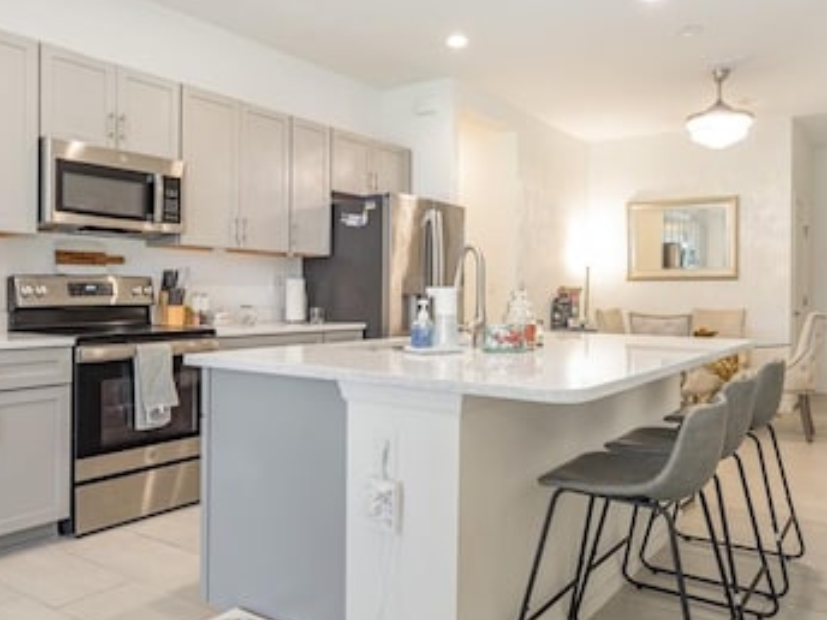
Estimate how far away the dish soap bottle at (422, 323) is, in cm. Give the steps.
Edge pixels: (423, 296), (420, 350)
Actual size ≈ 18.2 cm
Apparent size = sqrt((423 - 420)^2 + (350 - 296)^2) = 54 px
Focal length ≈ 710 px
Depth = focal length * actual size / apparent size = 710 * 18.2 / 54 = 239.3 cm
